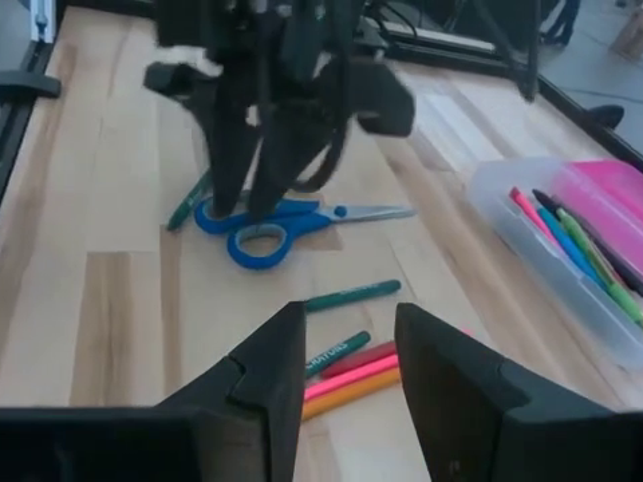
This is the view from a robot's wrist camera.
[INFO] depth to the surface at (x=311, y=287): 29.9 cm
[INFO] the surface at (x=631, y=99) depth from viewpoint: 359.1 cm
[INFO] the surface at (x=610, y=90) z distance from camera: 363.6 cm
